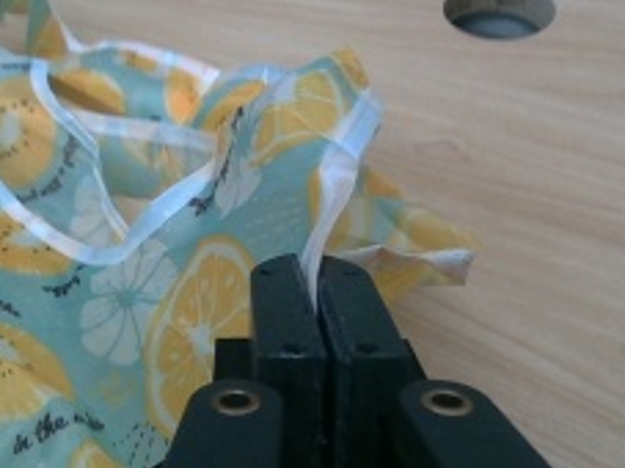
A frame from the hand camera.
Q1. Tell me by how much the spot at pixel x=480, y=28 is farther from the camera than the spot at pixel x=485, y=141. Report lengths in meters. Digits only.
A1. 0.047

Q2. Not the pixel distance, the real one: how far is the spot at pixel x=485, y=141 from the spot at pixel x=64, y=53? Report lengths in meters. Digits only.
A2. 0.186

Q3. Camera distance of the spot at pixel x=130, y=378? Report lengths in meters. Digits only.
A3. 0.165

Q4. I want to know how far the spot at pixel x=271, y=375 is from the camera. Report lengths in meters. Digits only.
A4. 0.077

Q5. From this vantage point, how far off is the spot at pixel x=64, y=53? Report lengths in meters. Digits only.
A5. 0.265

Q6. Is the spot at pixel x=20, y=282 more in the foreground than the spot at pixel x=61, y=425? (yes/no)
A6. No.

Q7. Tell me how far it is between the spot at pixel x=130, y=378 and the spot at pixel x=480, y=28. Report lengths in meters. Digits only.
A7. 0.222

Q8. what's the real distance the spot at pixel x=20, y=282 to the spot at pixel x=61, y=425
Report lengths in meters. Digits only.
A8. 0.057

